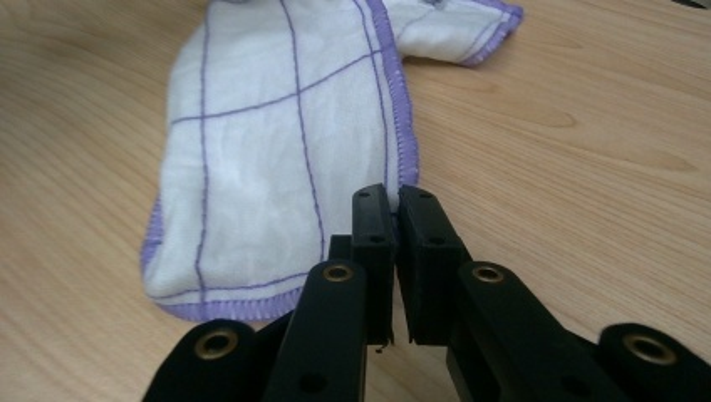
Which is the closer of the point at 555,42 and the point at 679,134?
the point at 679,134

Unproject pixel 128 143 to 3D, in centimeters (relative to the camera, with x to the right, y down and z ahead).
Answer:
(-10.9, -2.8, 17.5)

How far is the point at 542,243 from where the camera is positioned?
14.0cm

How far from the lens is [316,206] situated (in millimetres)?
127

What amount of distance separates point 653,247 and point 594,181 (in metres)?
0.03

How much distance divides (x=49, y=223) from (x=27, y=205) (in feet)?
0.06

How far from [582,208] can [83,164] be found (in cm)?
22.1

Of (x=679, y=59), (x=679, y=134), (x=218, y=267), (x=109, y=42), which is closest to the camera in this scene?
(x=218, y=267)

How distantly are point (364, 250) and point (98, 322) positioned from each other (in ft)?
0.36

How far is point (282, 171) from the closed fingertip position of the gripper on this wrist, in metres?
0.05

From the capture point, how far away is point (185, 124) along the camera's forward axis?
139 mm

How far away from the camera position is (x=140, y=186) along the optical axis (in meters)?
0.16

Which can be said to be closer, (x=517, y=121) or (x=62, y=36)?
(x=517, y=121)

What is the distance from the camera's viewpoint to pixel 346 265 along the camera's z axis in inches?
2.90

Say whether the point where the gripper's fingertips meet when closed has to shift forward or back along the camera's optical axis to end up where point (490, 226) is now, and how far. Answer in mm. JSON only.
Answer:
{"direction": "forward", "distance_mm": 32}

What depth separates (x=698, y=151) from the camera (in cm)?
16.2

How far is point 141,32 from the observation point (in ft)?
0.74

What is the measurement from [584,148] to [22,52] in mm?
316

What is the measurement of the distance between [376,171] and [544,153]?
8.7 cm

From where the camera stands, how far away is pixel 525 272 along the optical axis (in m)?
0.13

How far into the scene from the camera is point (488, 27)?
193 millimetres

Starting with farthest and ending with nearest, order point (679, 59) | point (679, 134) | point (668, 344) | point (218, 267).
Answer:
point (679, 59)
point (679, 134)
point (218, 267)
point (668, 344)

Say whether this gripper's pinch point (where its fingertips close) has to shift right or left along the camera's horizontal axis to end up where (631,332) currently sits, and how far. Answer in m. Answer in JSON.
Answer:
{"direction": "right", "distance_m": 0.035}

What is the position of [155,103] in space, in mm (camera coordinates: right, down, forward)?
(-105, -51, 190)

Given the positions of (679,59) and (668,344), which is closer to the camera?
(668,344)

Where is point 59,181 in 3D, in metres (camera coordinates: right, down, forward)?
(-0.133, -0.008, 0.163)

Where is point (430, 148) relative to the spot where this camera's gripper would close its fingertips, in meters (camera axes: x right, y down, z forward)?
(0.026, -0.031, 0.055)
